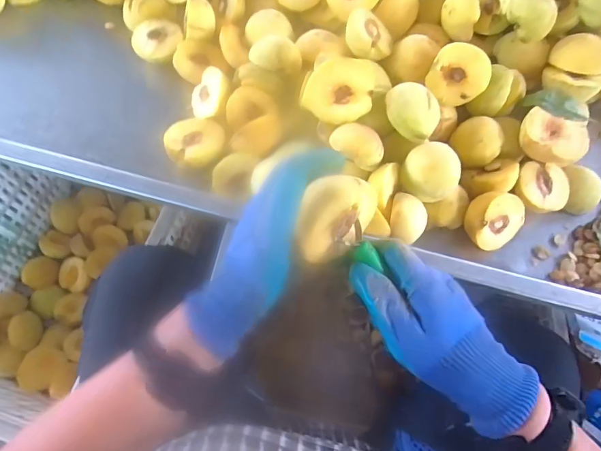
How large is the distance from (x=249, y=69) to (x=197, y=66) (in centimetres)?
9.2

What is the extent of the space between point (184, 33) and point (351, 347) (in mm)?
493

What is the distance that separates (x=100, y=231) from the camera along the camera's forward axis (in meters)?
0.867

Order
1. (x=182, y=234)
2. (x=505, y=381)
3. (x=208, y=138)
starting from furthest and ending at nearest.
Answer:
(x=182, y=234)
(x=208, y=138)
(x=505, y=381)

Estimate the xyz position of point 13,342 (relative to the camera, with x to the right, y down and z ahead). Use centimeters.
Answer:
(-52.6, 21.4, 76.5)

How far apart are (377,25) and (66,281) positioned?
0.752 metres

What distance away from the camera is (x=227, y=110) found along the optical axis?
1.698 ft

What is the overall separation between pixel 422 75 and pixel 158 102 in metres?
0.364

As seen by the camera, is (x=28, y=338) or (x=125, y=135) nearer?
(x=125, y=135)

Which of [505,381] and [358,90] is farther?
[358,90]

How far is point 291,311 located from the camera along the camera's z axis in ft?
1.927

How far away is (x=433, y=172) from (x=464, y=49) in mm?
159

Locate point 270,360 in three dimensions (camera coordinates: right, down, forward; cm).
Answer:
(-4.2, 18.8, 58.3)

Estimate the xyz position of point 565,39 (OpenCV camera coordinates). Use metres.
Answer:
(0.341, -0.238, 0.536)

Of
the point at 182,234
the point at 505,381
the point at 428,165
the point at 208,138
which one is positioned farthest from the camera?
the point at 182,234

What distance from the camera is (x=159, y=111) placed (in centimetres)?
59.1

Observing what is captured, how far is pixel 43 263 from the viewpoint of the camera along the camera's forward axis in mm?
860

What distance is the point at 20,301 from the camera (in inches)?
32.31

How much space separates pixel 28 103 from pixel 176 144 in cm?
24.3

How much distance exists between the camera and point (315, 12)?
60.1 cm

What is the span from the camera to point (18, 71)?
0.588 meters

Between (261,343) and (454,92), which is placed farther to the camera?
(261,343)

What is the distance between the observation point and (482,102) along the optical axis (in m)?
0.525
